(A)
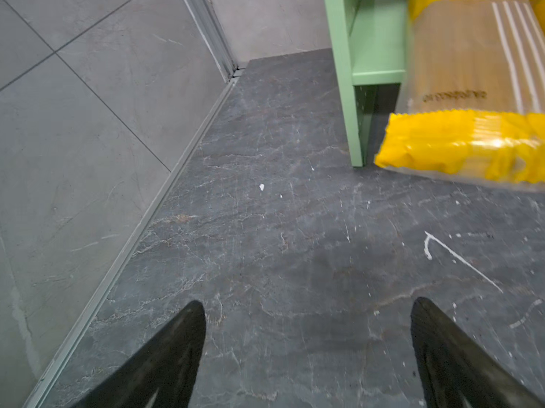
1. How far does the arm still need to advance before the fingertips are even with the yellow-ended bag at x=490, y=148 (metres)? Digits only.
0.035
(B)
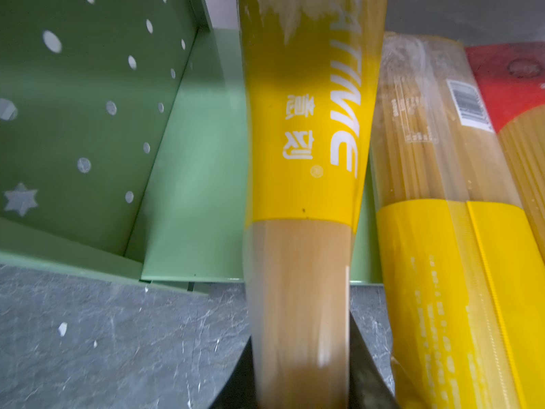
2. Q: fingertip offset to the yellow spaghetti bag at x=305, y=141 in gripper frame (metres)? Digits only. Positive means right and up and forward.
[+0.000, +0.070, +0.008]
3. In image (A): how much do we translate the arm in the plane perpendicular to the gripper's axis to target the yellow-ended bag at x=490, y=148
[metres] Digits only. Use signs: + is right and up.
[+0.076, +0.053]
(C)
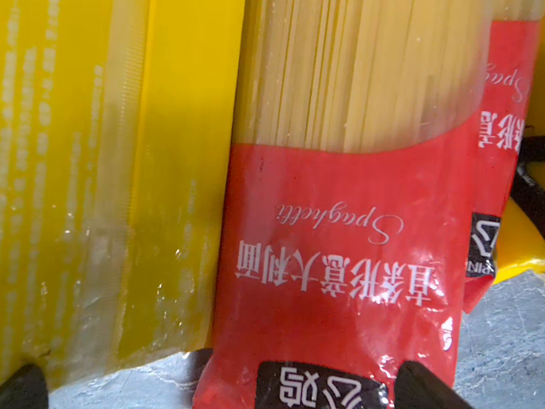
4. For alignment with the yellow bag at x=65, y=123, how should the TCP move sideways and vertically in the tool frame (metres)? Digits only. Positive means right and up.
[-0.037, +0.061]
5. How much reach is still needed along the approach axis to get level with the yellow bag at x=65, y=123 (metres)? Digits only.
0.022
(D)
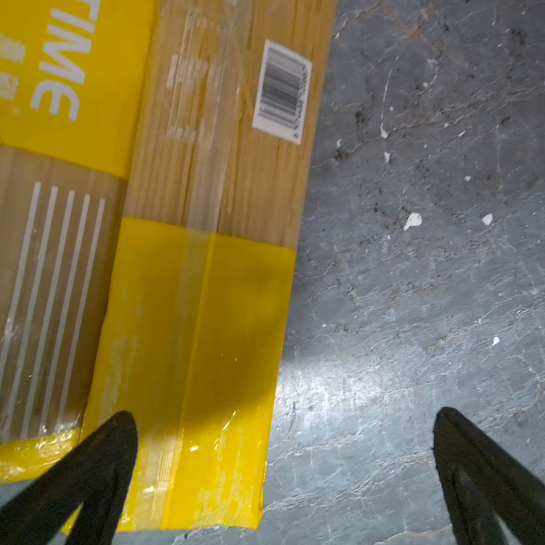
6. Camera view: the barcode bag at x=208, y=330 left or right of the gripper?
left
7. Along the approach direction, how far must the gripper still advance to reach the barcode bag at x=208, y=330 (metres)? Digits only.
0.043
